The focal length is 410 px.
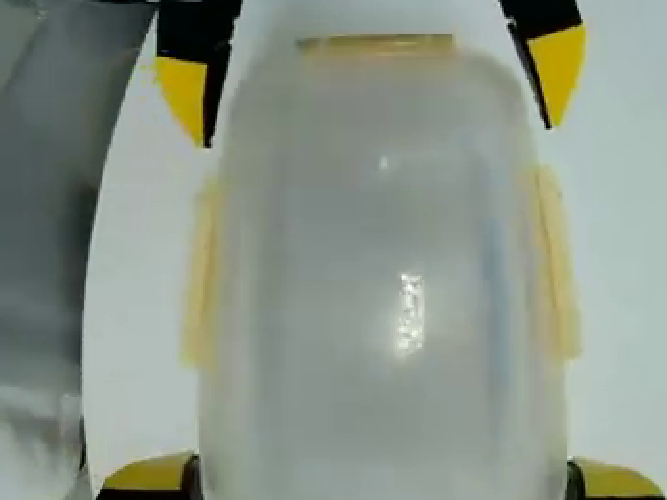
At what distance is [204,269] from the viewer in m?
0.203

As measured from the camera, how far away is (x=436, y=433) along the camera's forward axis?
0.161m

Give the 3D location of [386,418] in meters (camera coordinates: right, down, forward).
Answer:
(0.022, 0.074, 0.167)

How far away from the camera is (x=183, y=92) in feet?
0.443

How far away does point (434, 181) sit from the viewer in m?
0.199

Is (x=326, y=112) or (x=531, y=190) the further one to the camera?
(x=326, y=112)

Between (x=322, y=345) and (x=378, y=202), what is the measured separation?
0.246 feet

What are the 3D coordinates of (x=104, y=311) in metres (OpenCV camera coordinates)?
(-0.133, 0.032, 0.205)

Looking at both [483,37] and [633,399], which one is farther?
[483,37]

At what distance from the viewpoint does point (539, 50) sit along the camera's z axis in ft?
0.343

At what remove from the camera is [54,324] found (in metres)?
0.201

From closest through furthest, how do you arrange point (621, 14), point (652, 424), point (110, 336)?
point (652, 424), point (110, 336), point (621, 14)

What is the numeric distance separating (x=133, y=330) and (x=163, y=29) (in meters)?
0.152

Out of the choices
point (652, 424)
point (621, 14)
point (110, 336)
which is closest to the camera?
point (652, 424)

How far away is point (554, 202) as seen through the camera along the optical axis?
0.186 m

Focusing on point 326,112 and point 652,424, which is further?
point 326,112

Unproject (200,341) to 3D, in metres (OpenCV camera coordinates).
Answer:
(-0.067, 0.044, 0.191)

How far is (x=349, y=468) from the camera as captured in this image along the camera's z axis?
0.162 metres

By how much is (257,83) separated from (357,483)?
230mm

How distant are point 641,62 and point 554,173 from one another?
0.476 feet

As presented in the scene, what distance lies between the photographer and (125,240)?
0.711 ft

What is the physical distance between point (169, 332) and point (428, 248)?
0.137 meters

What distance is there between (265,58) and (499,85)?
148mm
